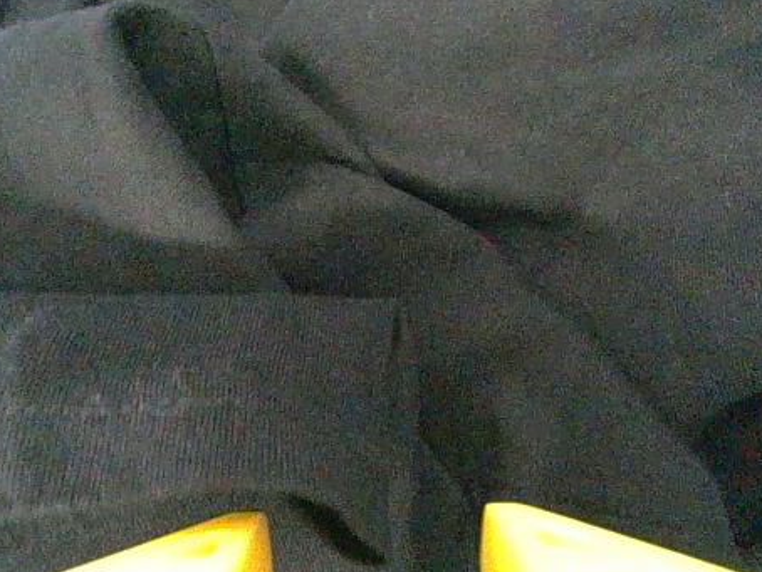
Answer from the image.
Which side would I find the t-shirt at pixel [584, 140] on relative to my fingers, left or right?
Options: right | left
right
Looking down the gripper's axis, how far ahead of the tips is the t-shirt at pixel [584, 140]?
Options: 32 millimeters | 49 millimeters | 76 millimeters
76 millimeters
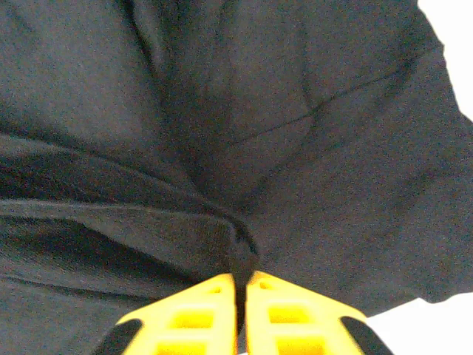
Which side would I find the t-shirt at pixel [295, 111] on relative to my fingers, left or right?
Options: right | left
right
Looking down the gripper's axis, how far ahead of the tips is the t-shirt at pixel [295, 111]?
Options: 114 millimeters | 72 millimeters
72 millimeters
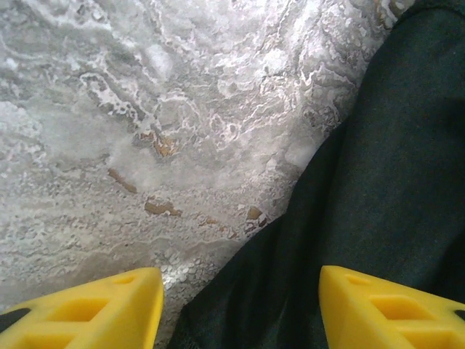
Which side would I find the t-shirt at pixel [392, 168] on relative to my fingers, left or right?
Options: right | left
right
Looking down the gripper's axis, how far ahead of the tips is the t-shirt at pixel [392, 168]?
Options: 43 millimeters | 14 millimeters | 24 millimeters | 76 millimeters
24 millimeters
